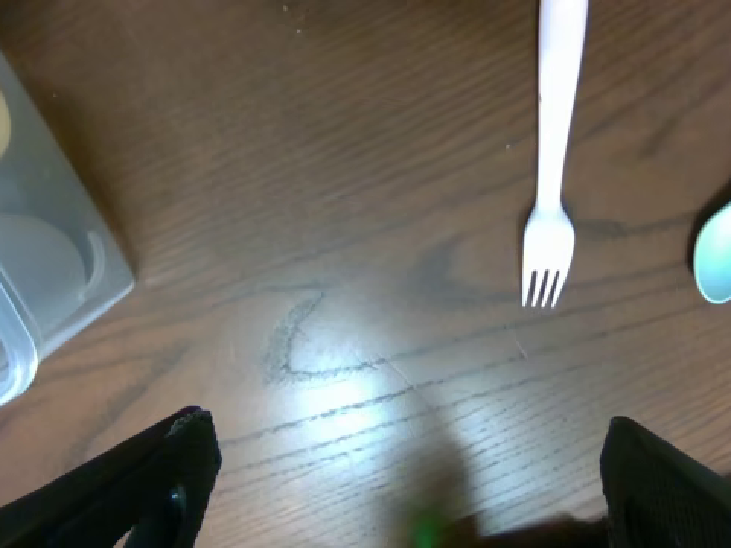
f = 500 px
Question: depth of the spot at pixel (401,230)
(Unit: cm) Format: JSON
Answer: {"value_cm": 25.3}

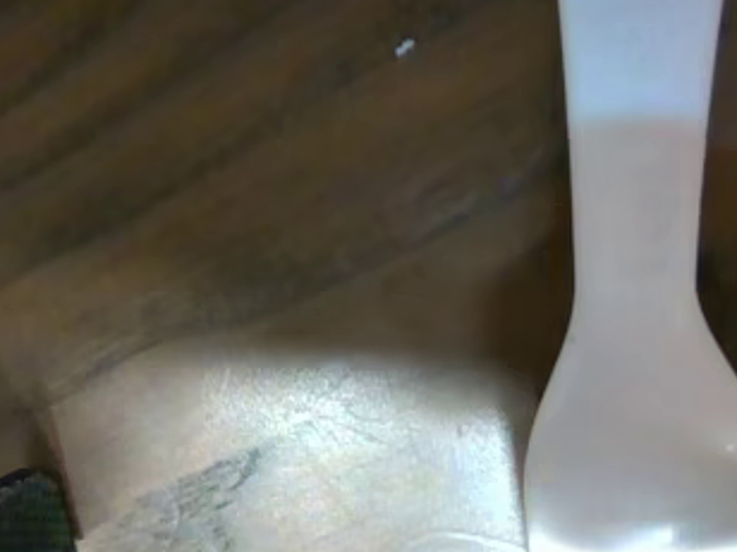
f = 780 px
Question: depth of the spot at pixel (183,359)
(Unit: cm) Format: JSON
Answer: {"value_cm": 8.9}

